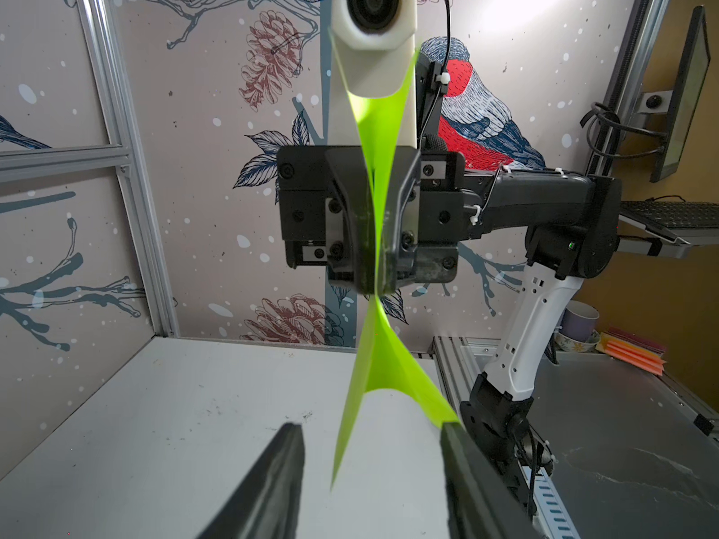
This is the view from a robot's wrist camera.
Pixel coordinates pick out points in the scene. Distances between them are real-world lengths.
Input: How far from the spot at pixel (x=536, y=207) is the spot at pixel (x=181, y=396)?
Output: 70 centimeters
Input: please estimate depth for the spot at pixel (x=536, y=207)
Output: 33 centimeters
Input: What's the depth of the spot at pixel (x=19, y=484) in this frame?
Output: 48 centimeters
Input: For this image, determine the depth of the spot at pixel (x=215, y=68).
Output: 61 centimeters
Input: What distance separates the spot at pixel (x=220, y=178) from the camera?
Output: 70 centimeters
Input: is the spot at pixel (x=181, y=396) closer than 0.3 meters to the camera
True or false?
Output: false
